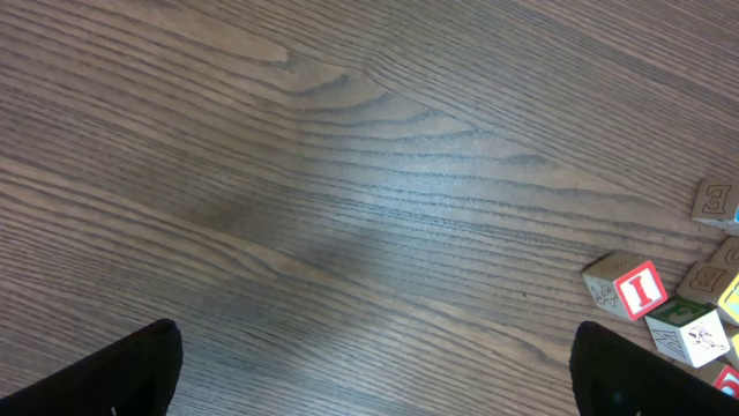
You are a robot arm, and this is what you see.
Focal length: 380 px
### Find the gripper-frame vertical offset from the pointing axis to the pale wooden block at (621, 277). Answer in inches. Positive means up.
-2.8

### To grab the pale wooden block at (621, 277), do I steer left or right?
right

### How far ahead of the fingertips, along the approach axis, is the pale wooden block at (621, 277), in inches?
4.8

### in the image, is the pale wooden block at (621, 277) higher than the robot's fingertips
yes

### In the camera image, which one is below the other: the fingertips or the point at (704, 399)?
the point at (704, 399)

